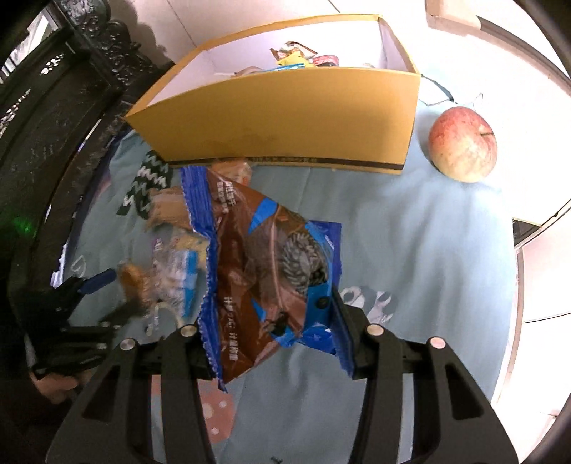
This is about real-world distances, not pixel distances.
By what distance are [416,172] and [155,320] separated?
333 millimetres

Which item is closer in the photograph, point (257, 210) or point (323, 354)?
point (257, 210)

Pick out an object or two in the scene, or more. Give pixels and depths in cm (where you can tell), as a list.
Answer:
- yellow cardboard box (286, 118): 17.1 cm
- apple (462, 143)
- blue-and-brown cookie bag (264, 257): 8.5 cm

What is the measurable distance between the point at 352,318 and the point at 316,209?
0.459 feet

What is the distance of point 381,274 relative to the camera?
17.0 cm

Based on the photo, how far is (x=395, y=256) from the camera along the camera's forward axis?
6.77 inches

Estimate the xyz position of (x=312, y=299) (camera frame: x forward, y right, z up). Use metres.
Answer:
(0.092, 0.013, -0.029)

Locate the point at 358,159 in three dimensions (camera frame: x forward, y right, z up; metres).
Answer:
(0.197, 0.073, 0.072)

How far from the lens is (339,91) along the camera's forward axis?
131mm

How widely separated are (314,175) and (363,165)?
0.176ft

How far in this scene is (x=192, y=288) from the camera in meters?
0.200

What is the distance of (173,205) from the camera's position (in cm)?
23.9

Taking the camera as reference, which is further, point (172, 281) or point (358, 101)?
point (172, 281)

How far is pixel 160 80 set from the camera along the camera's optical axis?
0.232 metres

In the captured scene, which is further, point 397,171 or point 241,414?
point 397,171

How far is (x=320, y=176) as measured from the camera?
22.4 cm

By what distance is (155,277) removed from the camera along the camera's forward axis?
19.1 cm

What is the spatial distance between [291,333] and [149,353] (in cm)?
6.1
